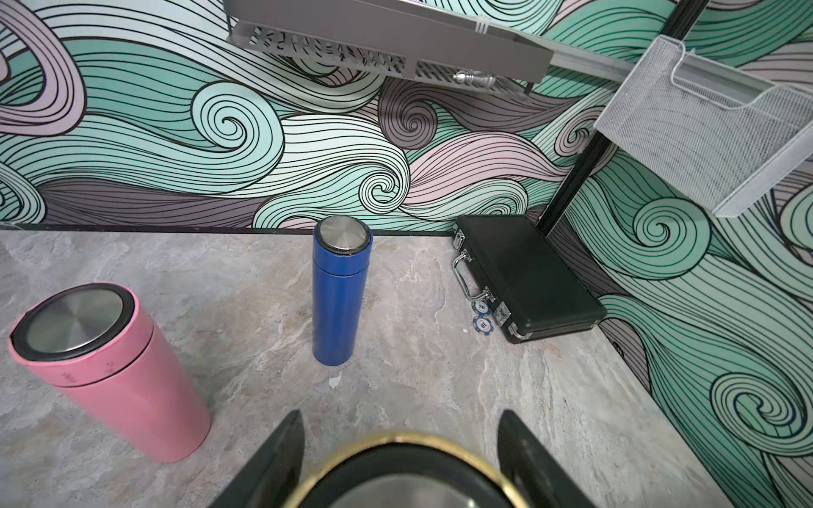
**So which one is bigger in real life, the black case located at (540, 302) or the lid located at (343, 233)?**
black case

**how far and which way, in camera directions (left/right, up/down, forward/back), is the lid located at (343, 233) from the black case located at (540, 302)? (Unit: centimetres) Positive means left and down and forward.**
32.4, -10.2, -22.8

